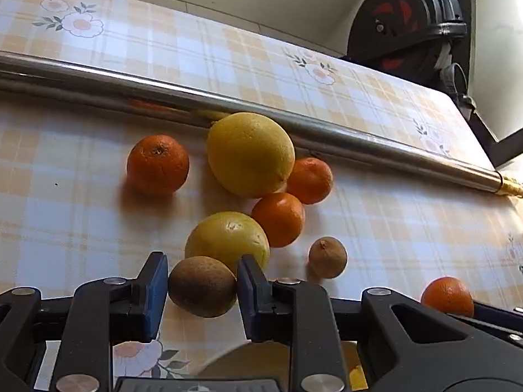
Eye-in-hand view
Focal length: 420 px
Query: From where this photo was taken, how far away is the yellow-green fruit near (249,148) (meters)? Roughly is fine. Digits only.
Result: 0.26
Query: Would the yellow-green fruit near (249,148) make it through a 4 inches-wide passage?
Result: yes
